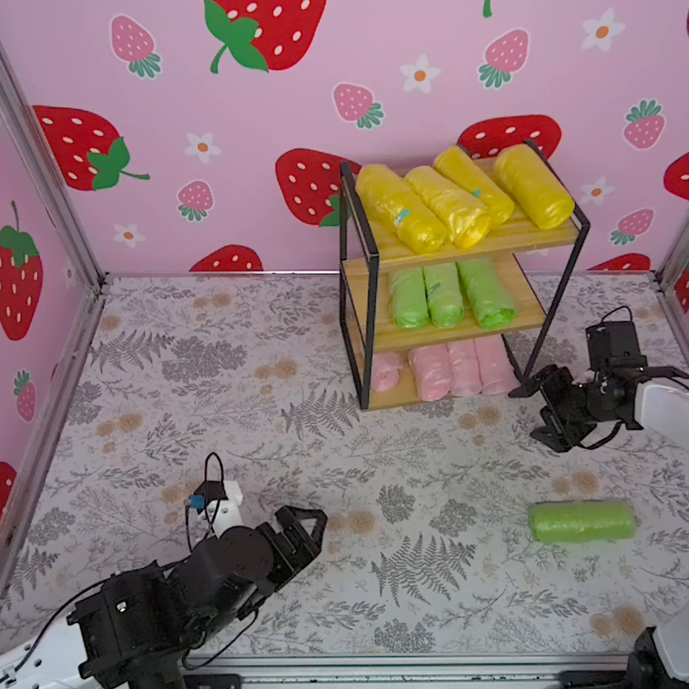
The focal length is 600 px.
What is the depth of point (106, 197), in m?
1.119
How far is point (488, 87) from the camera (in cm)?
97.4
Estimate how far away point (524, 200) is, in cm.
81.7
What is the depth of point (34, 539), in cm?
89.3
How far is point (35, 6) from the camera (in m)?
0.856
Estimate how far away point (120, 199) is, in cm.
111.8
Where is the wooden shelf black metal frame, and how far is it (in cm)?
(454, 324), 91.4 cm
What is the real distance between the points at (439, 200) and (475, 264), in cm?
20.4
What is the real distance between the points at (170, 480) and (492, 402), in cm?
55.1
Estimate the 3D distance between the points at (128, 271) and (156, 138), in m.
0.326
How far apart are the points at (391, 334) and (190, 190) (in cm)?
49.6
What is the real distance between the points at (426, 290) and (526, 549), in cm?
41.0
